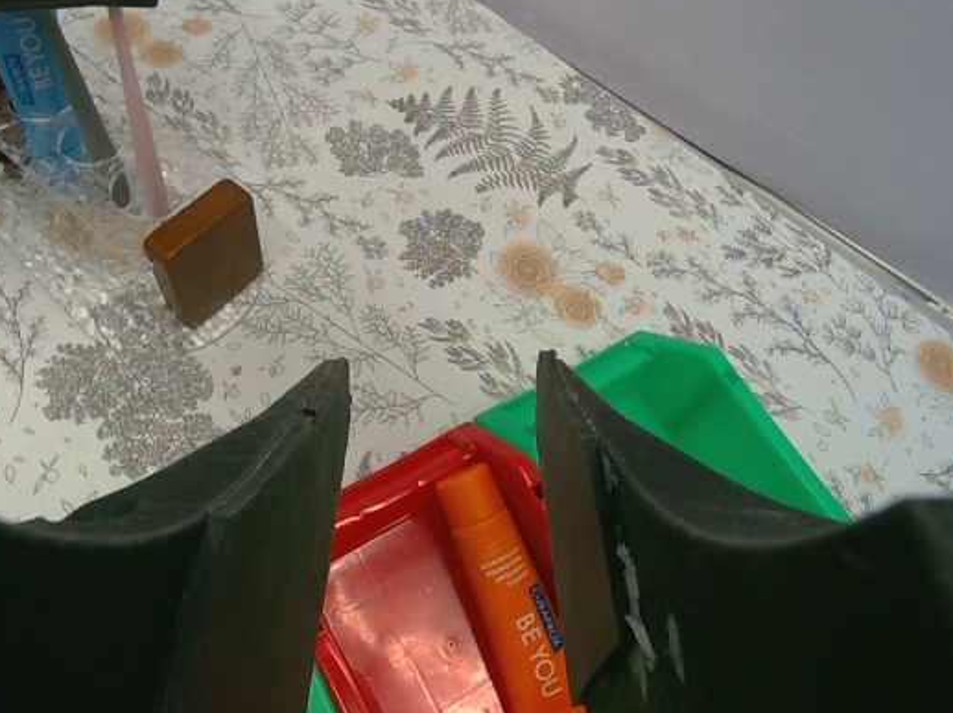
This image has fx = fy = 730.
(1) What distance along the pointing axis separates the jaws from the toothpaste seen at (30, 81)?
Solution: 0.249 m
